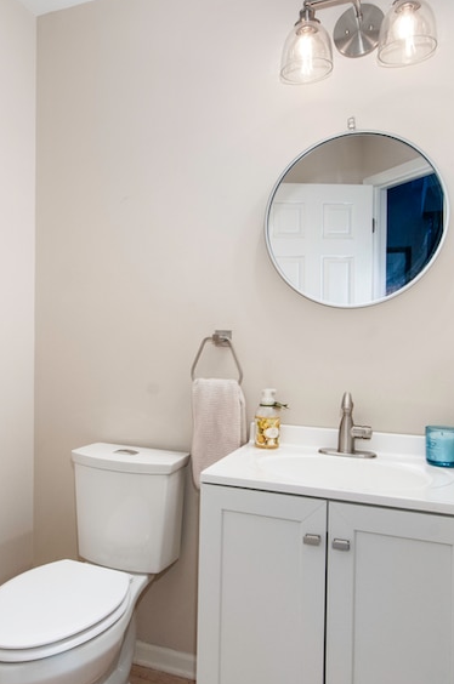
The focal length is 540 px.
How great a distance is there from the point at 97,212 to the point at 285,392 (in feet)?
3.23

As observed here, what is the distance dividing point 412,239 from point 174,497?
110 centimetres

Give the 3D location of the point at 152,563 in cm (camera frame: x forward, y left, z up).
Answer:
(174, 25, -72)

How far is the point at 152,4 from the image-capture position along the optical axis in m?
1.98

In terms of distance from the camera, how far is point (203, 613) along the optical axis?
141cm

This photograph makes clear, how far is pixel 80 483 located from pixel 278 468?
2.32 ft

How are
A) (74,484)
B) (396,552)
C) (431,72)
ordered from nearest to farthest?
(396,552), (431,72), (74,484)

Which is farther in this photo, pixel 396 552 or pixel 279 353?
pixel 279 353

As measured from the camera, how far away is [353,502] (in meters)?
1.28

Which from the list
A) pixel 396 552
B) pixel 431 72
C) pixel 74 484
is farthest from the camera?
pixel 74 484

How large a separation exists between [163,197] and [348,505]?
124 centimetres

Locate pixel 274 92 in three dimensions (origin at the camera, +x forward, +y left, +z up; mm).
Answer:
(1825, -152, 826)

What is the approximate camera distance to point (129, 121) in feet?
6.57

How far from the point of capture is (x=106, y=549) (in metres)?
1.76

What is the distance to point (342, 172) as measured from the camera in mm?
1752

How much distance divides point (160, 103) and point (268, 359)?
3.32ft

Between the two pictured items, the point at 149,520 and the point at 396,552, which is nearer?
the point at 396,552

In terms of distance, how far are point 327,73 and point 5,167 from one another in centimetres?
118

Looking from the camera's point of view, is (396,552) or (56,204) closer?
(396,552)

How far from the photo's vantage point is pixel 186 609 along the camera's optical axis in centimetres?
193

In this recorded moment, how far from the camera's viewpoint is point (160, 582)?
1.96 meters

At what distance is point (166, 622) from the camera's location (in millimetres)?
1956

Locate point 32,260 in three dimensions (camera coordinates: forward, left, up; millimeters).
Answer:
(2124, 792, 332)
